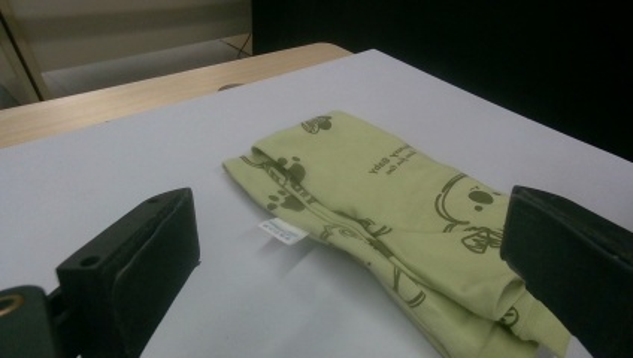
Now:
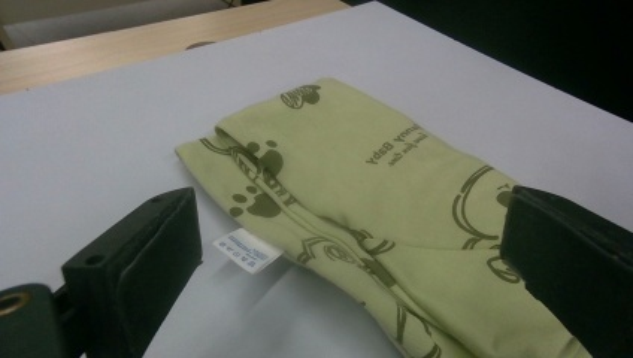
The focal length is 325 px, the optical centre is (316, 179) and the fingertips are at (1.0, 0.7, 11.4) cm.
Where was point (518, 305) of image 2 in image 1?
[481, 266]
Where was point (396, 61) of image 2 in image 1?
[392, 98]
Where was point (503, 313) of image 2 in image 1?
[471, 272]
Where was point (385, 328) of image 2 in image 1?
[385, 283]
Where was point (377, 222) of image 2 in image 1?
[378, 214]
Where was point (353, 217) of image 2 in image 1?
[360, 210]
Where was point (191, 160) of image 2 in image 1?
[236, 171]
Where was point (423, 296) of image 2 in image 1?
[413, 263]
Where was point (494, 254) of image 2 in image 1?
[466, 235]
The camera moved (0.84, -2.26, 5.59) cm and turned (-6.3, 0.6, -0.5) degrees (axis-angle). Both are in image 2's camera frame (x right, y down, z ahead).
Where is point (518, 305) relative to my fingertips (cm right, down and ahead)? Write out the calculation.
In image 1: (481, 266)
Lens distortion: small
With the camera's turn undone = (481, 266) rotated by (6.3, -0.6, 0.5) degrees = (472, 230)
Disparity in y = 230 − 305 = -75 px
Pixels from centre = 230 − 179 = 51 px
Depth = (focal length × move down − pixels from centre × move ahead) / disparity = (325 × (-2.26) − 51 × 5.59) / (-75) = (-734.5 − 285.09) / (-75) = -1019.59 / (-75) = 13.6 cm
Right of the camera = (x − centre x) × depth / focal length = (518 − 316) × 13.6 / 325 = 8.5 cm
Down from the camera = (y − centre y) × depth / focal length = (305 − 179) × 13.6 / 325 = 5.3 cm
Offset = (right, down, depth) − fingertips = (8.5, 5.3, 13.6) − (1.0, 0.7, 11.4) = (7.5, 4.6, 2.2) cm
Between the fingers? no
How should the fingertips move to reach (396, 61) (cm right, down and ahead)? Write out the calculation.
In image 1: (392, 98)
Lens distortion: small
With the camera's turn undone = (392, 98) rotated by (6.3, -0.6, 0.5) degrees = (392, 60)
Disparity in x = 392 − 396 = -4 px, too small to triangulate
Depth ≈ 32.6 cm
Right of the camera = (x − centre x) × depth / focal length = (396 − 316) × 32.6 / 325 = 8.0 cm
Down from the camera = (y − centre y) × depth / focal length = (61 − 179) × 32.6 / 325 = -11.8 cm
Offset = (right, down, depth) − fingertips = (8.0, -11.8, 32.6) − (1.0, 0.7, 11.4) = (7.0, -12.5, 21.2) cm
Between the fingers? no
